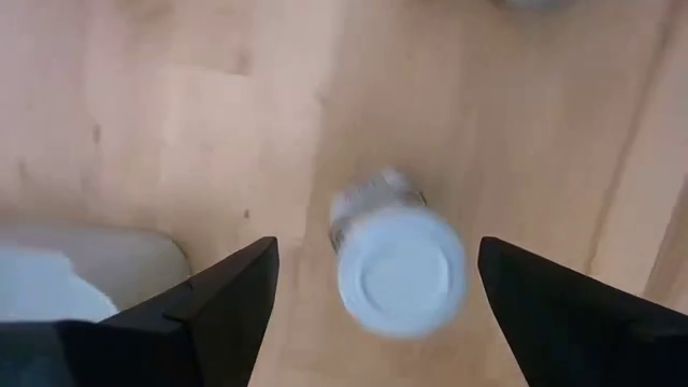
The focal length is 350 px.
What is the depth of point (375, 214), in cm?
11.5
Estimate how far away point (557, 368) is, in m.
0.072
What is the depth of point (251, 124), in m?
0.208
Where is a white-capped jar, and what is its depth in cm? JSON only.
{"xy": [400, 267], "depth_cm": 11.4}
